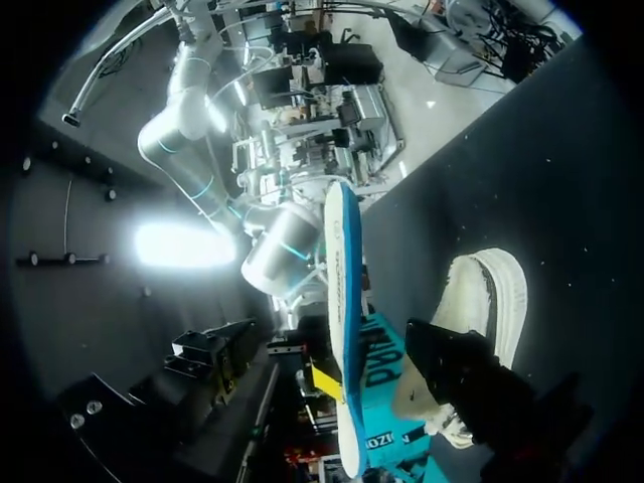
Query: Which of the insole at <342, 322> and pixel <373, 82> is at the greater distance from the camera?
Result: pixel <373, 82>
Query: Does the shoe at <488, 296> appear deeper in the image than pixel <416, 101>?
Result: no
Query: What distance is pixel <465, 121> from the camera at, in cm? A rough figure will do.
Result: 75
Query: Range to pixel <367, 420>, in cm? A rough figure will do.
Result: 28
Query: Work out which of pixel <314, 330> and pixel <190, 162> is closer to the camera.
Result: pixel <314, 330>
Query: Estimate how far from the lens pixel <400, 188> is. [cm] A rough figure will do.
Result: 35
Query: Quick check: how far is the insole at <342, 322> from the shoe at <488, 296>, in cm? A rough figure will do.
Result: 12
